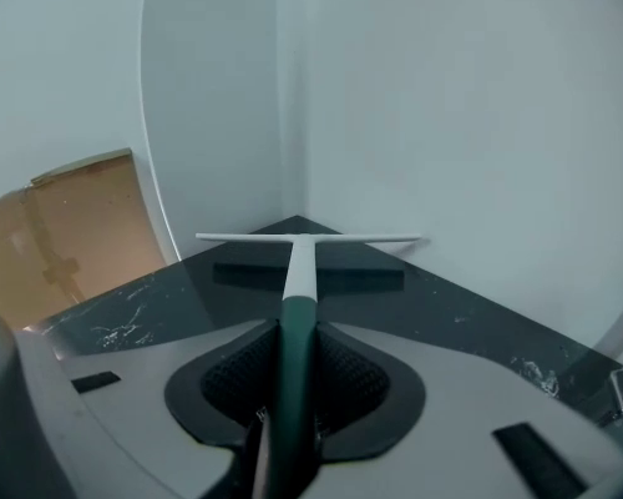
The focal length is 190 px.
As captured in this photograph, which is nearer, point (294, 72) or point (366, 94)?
point (366, 94)

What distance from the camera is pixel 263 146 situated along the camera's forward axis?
9.79 inches

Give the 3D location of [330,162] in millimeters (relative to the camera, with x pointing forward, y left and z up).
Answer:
(217, -25, 107)

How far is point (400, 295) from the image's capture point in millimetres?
179

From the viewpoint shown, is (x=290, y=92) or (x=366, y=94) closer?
(x=366, y=94)

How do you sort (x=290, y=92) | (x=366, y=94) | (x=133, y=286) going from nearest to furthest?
(x=366, y=94), (x=133, y=286), (x=290, y=92)

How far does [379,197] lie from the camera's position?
0.193 meters

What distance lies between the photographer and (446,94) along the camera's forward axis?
0.101 meters

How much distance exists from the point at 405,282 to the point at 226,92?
311mm

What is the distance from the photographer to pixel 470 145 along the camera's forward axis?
110 millimetres

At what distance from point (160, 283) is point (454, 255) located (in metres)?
0.319

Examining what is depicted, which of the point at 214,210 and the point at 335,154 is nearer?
the point at 335,154

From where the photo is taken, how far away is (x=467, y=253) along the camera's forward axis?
14.9 cm

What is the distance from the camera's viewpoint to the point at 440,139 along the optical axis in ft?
0.406

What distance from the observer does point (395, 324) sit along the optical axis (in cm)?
15.6

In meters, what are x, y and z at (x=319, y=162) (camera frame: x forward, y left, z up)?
(0.230, -0.011, 0.113)

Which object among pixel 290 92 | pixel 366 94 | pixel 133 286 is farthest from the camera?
pixel 290 92

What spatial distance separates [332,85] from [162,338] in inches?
12.29

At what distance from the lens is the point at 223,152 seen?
215 millimetres

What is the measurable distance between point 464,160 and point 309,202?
20.2 centimetres

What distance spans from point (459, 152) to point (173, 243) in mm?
332

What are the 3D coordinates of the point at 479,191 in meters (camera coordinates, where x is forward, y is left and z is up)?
(0.121, -0.139, 0.044)

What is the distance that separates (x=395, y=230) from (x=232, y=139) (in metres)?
0.236
